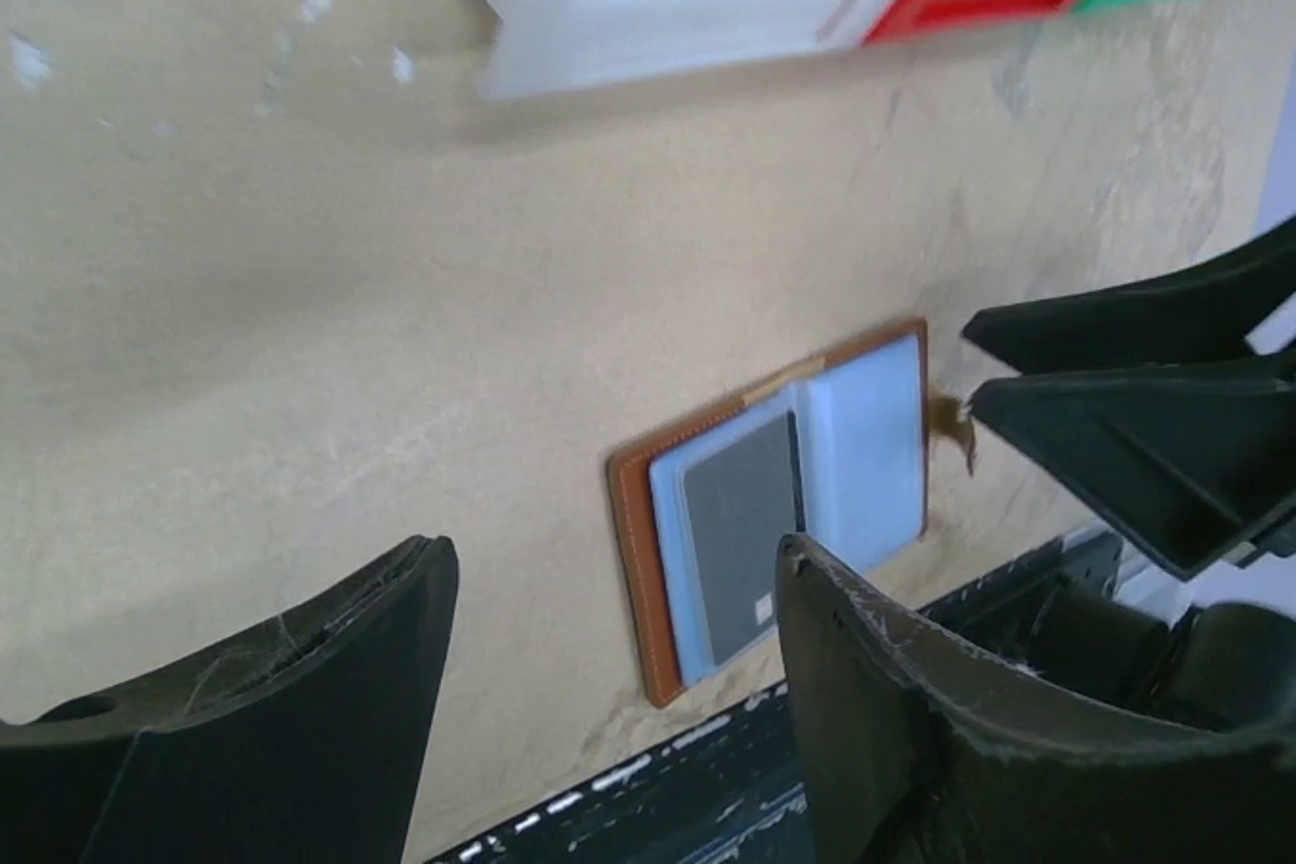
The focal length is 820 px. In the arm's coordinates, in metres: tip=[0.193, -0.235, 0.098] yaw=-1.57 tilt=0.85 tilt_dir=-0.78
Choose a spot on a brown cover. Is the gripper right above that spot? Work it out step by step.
Brown cover: at (628, 462)
Going straight down, the gripper lands at: (410, 438)
Gap right in the image ≈ 0.068 m
Gap up in the image ≈ -0.019 m
Image right, in the arm's axes = (cos(yaw), sin(yaw)) = (cos(-1.57), sin(-1.57)) = (0.001, -1.000)
Image up, in the arm's axes = (-sin(yaw), cos(yaw)) = (1.000, 0.001)
Move = gap right · image right + gap up · image up = 0.068 · (0.001, -1.000) + (-0.019) · (1.000, 0.001) = (-0.019, -0.068) m
Target = tip + move = (0.193, -0.235) + (-0.019, -0.068) = (0.174, -0.303) m
Length of the move = √((-0.019)² + (-0.068)²) = 0.071 m
Lined up (within 0.02 m)? 0.071 ≥ 0.02, so no
